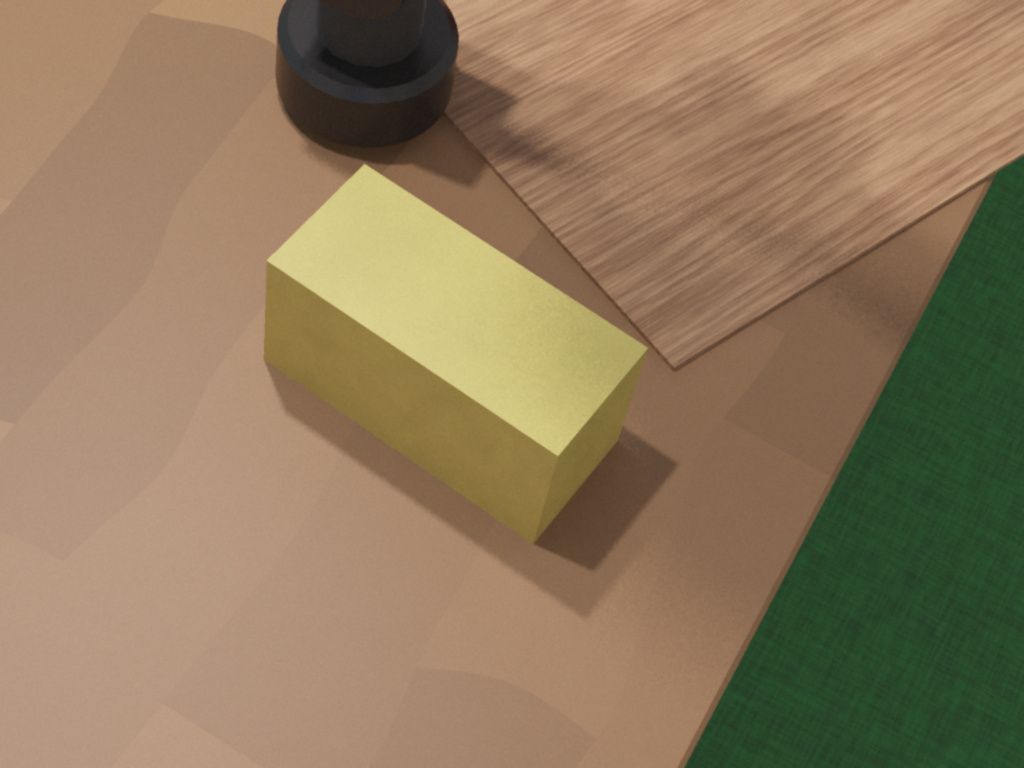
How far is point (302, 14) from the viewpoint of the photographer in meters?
0.79

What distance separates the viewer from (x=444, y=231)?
0.71 metres

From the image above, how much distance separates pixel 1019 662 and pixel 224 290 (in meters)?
0.85

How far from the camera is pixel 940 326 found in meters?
1.58

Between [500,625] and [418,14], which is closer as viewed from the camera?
[500,625]

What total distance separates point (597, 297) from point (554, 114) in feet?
0.29

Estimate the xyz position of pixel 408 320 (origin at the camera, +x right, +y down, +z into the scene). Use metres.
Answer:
(-0.035, -0.022, 0.685)

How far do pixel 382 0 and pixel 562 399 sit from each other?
16.5 cm

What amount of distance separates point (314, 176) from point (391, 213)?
0.306 feet

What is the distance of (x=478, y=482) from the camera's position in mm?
709

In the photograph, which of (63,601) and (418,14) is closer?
(63,601)

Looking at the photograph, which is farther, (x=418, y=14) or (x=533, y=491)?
(x=418, y=14)

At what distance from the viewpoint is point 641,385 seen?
0.76 m

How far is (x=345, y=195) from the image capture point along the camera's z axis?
0.71 metres

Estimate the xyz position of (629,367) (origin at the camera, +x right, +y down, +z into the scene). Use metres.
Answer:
(0.040, -0.006, 0.686)

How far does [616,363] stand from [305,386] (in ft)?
0.41

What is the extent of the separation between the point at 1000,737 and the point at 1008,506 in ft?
0.61

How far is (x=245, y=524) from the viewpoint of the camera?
70.6cm

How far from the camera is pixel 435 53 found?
2.570 feet

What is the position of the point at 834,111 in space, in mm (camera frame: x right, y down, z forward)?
(135, -114, 839)

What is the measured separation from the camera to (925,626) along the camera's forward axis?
143.6 centimetres
